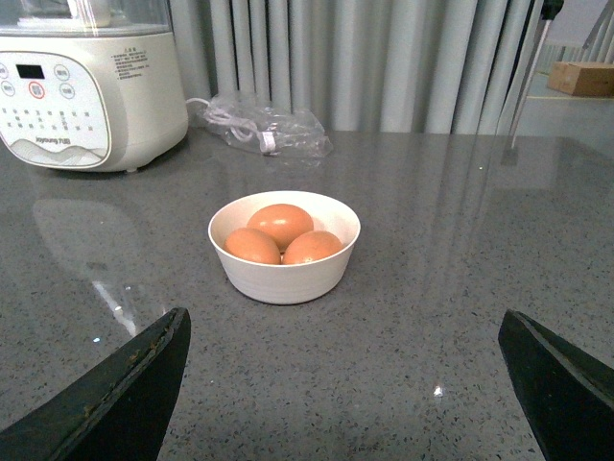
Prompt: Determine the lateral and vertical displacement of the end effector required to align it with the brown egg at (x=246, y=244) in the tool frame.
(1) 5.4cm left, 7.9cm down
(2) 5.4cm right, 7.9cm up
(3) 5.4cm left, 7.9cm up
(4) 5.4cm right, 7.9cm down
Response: (1) 5.4cm left, 7.9cm down

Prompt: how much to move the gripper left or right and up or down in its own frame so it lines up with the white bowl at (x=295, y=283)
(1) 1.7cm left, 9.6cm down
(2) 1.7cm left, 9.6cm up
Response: (1) 1.7cm left, 9.6cm down

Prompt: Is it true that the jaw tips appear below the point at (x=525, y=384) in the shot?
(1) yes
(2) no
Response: (2) no

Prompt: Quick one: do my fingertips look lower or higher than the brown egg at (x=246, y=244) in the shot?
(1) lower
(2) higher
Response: (1) lower

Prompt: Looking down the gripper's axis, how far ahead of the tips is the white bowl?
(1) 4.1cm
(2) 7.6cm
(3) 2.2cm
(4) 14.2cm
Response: (4) 14.2cm

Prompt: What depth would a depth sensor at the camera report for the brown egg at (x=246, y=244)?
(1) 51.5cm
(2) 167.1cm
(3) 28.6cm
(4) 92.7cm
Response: (3) 28.6cm

